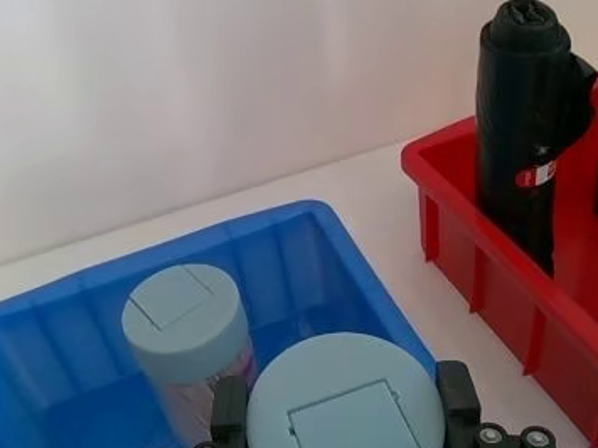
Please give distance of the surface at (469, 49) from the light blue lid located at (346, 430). 36.1 cm.
